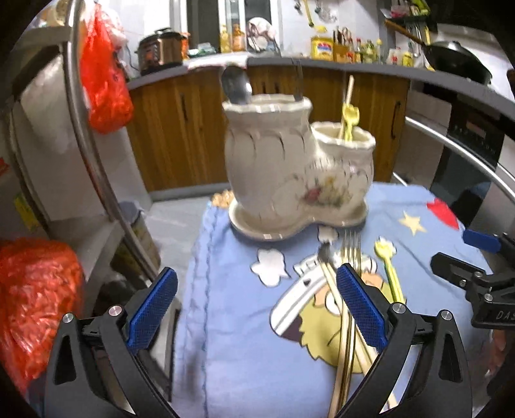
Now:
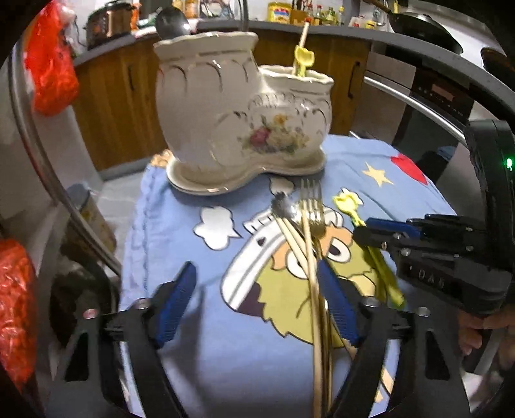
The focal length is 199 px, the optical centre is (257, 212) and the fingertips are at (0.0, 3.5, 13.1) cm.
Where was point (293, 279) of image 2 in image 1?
[329, 315]
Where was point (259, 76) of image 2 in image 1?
[313, 139]
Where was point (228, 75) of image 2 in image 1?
[289, 144]
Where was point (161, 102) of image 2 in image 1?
[231, 160]
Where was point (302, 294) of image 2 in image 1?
[335, 327]
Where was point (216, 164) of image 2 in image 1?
[274, 215]
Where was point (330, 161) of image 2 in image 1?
[371, 211]
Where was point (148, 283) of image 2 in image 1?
[208, 307]
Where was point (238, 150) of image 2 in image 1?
[294, 205]
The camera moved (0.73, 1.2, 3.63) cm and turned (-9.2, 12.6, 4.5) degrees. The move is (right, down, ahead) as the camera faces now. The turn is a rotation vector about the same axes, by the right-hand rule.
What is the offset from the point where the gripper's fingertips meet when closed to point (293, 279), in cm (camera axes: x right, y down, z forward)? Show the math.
In image 1: (329, 315)
Lens distortion: too large to triangulate
Depth ≈ 14.6 cm
Right of the camera ≈ 2.8 cm
Down from the camera ≈ 5.2 cm
From the fingertips = (right, down, depth) − fingertips = (2.8, 5.2, 14.6) − (0.0, 3.5, 13.1) = (2.8, 1.7, 1.5) cm
Between the fingers? no
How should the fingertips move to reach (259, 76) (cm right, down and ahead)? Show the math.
In image 1: (313, 139)
Lens distortion: too large to triangulate
Depth ≈ 13.6 cm
Right of the camera ≈ 0.1 cm
Down from the camera ≈ -11.3 cm
From the fingertips = (right, down, depth) − fingertips = (0.1, -11.3, 13.6) − (0.0, 3.5, 13.1) = (0.1, -14.8, 0.5) cm
Between the fingers? no
